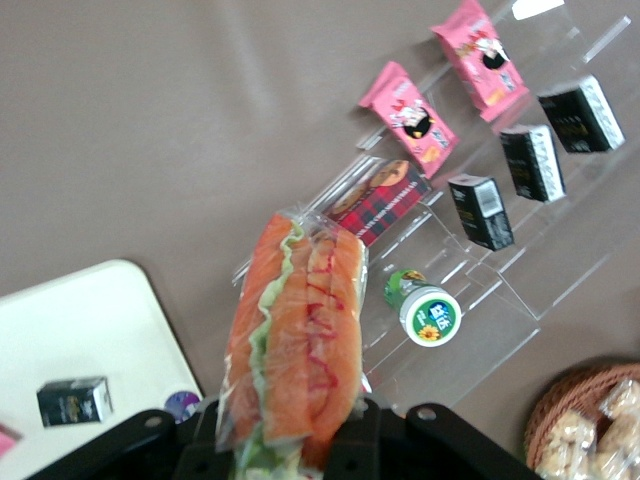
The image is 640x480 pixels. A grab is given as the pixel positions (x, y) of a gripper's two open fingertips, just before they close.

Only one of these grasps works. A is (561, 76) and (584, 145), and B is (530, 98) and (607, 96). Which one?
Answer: B

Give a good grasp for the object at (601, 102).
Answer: [[554, 81], [592, 156]]

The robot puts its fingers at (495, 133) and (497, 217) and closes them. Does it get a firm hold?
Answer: No

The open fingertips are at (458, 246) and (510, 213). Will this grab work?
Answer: Yes

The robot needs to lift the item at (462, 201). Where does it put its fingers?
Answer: [[448, 231], [509, 198]]

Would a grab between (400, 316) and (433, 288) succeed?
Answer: No

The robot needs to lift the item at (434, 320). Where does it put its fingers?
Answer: [[394, 333], [449, 281]]

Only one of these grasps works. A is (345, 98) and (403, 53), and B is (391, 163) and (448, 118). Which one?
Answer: B

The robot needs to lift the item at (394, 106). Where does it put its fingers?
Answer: [[378, 146], [434, 104]]

